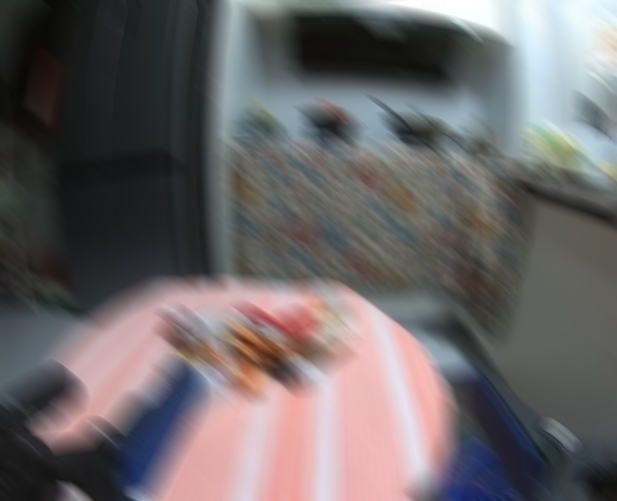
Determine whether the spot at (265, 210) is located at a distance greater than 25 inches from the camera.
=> Yes
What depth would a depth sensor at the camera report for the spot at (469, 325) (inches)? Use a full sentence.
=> The picture puts the spot at (469, 325) at a depth of 47.2 inches.
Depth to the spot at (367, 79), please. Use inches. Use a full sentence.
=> Measured from the camera, the spot at (367, 79) is 61.8 inches away.
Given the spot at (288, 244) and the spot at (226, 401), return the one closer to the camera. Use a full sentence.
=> For the spot at (288, 244) versus the spot at (226, 401), closer to the camera is the spot at (226, 401).
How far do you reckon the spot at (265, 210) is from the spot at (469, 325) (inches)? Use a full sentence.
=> From the spot at (265, 210) to the spot at (469, 325) it is 38.6 inches.
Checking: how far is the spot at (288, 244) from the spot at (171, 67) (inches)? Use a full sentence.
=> Going straight from the spot at (288, 244) to the spot at (171, 67) covers 35.9 inches.
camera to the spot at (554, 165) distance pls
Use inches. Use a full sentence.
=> From the viewpoint of this photo, the spot at (554, 165) is 38.6 inches away.
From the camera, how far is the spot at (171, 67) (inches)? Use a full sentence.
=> The spot at (171, 67) is at a depth of 41.3 inches.
